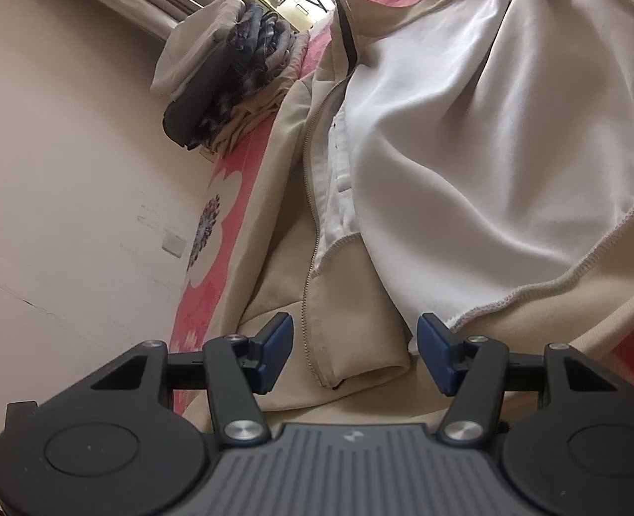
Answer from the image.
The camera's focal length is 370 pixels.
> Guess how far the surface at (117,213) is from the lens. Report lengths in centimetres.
127
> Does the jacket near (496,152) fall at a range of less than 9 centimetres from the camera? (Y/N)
N
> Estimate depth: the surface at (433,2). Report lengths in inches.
15
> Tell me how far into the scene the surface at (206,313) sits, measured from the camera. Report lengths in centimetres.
44
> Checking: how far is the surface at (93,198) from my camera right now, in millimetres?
1213
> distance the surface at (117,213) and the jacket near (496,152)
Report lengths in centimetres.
138
